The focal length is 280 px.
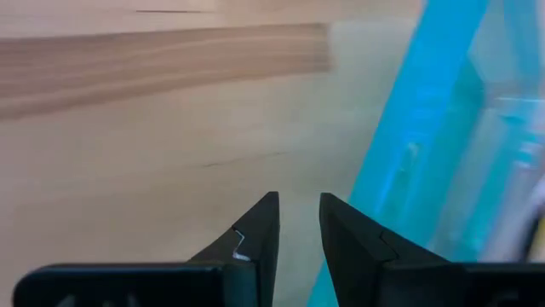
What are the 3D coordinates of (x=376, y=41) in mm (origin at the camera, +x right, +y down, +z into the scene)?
(60, -68, 162)

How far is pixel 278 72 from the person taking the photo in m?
0.137

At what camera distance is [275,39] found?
0.134 m

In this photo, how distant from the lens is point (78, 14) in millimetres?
99

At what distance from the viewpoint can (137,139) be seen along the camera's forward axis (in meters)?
0.113

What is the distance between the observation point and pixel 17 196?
3.85 inches

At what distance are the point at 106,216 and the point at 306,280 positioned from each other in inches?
4.38

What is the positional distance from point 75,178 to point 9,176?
0.062 feet

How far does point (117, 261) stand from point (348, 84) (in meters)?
0.146

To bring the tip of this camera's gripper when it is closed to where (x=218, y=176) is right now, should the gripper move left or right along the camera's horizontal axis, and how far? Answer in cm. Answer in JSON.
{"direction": "left", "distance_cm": 3.7}

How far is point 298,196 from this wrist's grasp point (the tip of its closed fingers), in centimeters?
4.3

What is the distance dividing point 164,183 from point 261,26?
0.279 ft

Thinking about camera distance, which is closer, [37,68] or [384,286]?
[384,286]

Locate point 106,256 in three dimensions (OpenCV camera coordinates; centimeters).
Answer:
(-7.0, 4.1, 11.3)

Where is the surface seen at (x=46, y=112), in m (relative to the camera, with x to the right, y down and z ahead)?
(-0.083, -0.016, 0.099)

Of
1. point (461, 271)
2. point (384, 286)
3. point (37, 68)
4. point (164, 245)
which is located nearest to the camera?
point (461, 271)

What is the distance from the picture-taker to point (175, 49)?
0.115 meters

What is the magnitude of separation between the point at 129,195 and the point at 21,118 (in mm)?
45

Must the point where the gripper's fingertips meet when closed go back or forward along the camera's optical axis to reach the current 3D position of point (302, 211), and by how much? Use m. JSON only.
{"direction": "forward", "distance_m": 0.045}

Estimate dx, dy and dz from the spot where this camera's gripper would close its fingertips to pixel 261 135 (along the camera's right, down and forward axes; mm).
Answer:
(-17, -30, 27)

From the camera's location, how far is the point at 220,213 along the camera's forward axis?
0.435 ft

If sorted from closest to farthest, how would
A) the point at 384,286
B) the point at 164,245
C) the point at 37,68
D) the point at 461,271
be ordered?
the point at 461,271, the point at 384,286, the point at 37,68, the point at 164,245

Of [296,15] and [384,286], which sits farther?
[296,15]

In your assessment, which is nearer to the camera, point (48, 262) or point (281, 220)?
point (48, 262)

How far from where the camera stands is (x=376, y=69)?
0.543 ft

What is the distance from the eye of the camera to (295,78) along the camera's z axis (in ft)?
0.464

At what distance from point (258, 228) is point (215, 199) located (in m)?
0.062
